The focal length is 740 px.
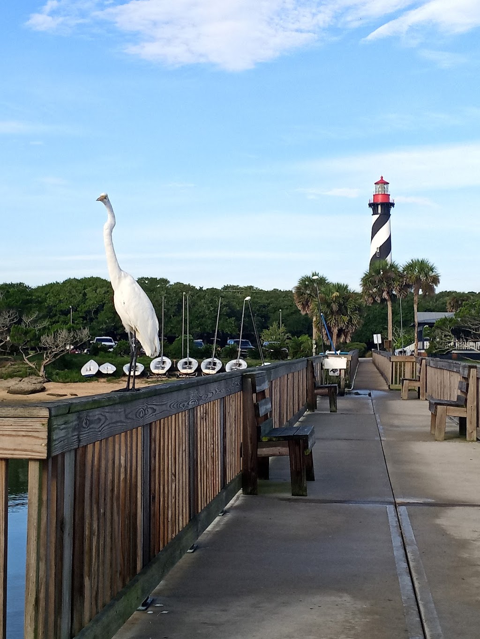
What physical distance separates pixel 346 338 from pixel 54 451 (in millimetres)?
62796

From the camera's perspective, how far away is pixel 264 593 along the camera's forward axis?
4.53 meters

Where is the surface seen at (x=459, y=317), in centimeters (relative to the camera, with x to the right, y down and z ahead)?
(871, -9, 2933)

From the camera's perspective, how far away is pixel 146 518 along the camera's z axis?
4344 mm

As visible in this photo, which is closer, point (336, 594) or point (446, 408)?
point (336, 594)

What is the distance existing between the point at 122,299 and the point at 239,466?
215 cm

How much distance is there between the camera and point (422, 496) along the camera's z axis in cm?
730

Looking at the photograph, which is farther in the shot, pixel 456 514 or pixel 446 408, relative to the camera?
pixel 446 408

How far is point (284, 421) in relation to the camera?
1174cm

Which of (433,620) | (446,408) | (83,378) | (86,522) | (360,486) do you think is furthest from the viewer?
(83,378)

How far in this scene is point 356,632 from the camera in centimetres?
392

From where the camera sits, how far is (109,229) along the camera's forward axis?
804cm

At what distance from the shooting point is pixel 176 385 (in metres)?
5.04

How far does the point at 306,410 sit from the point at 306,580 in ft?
38.2

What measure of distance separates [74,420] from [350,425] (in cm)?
1095

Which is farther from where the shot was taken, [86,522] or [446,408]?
[446,408]

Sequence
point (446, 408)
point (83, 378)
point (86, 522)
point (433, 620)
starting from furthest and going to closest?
1. point (83, 378)
2. point (446, 408)
3. point (433, 620)
4. point (86, 522)

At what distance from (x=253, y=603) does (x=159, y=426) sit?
1204 millimetres

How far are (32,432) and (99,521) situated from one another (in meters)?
0.85

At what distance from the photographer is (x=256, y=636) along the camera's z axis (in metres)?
3.86

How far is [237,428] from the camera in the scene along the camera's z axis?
293 inches

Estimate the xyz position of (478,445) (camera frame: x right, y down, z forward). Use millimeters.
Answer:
(3496, 1853, 10820)

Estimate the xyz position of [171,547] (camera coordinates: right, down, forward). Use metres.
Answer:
(-0.45, 1.49, 4.84)
